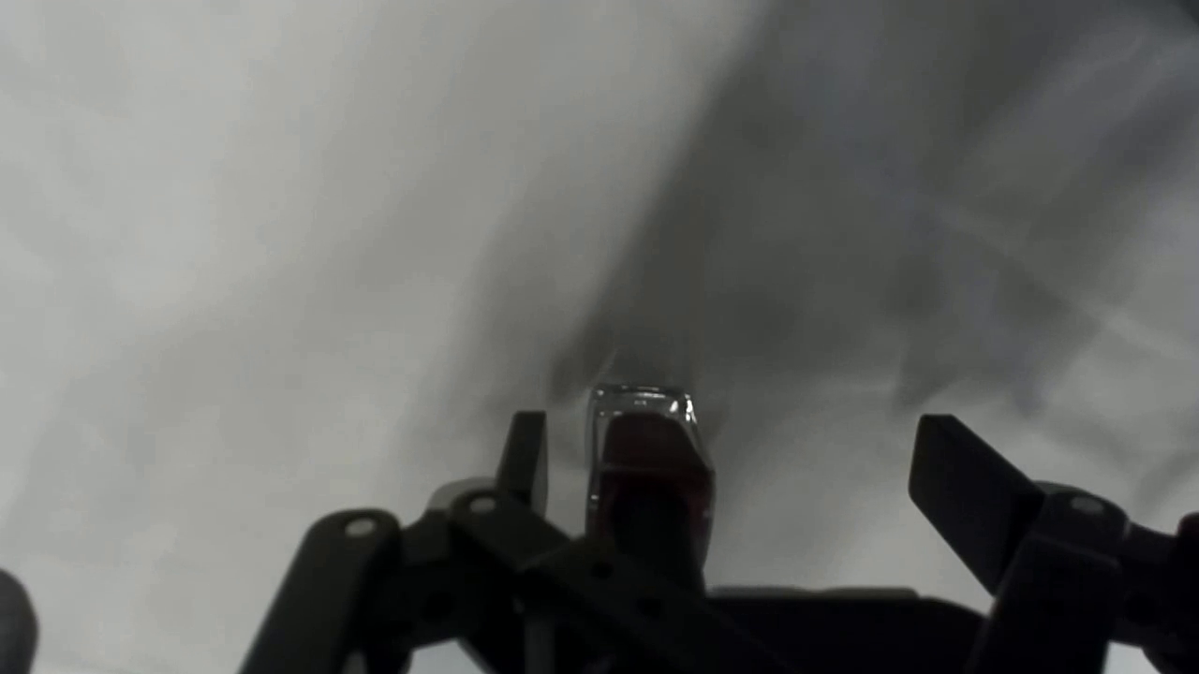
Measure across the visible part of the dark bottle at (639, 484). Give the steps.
Physical size ≈ 2.6 cm
Edges: (588, 484), (713, 486)
Size in pixels = √((713 − 588)² + (486 − 484)²) = 125 px
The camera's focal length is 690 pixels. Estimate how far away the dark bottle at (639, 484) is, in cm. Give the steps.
Depth = focal length × physical size ÷ size in pixels = 690 × 2.6 ÷ 125 = 14.4 cm
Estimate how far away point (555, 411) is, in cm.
18.4
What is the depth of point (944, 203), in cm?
16.7
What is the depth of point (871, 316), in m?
0.177
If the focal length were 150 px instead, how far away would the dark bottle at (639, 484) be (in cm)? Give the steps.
Depth = focal length × physical size ÷ size in pixels = 150 × 2.6 ÷ 125 = 3.1 cm
